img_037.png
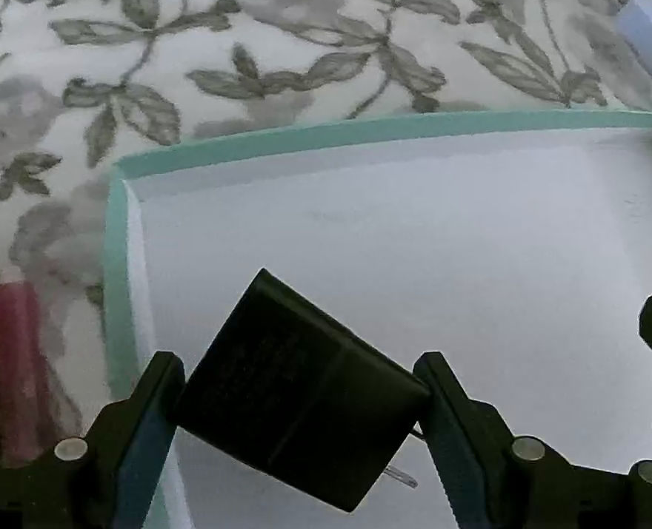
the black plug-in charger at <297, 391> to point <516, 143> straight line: 15.0 cm
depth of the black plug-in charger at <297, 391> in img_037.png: 9.9 cm
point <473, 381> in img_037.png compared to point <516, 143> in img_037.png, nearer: point <473, 381> in img_037.png
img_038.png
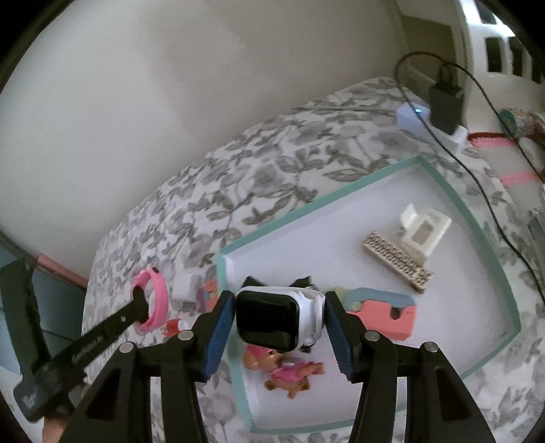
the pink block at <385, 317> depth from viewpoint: 15.3 cm
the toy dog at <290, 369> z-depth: 16.7 cm
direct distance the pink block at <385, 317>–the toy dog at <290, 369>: 9.7 cm
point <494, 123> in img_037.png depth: 16.8 cm
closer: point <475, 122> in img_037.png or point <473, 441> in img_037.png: point <473, 441> in img_037.png
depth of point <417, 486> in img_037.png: 14.7 cm
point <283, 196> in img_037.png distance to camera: 16.8 cm
